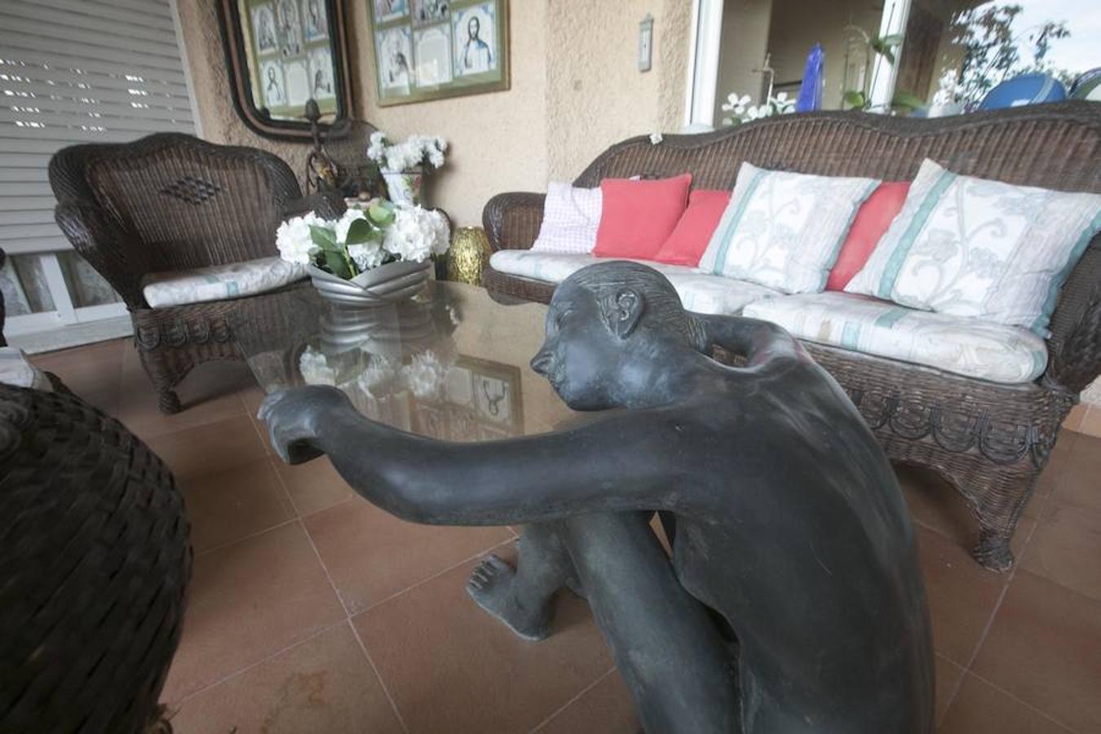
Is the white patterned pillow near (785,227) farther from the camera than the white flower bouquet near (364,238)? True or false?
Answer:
true
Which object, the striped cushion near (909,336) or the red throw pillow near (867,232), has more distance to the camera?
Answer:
red throw pillow
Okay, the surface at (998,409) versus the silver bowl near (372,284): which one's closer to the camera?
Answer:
surface at (998,409)
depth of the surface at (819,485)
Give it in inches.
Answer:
19.7
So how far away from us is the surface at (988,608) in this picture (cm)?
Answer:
98.3
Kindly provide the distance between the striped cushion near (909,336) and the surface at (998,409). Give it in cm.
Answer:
18.2
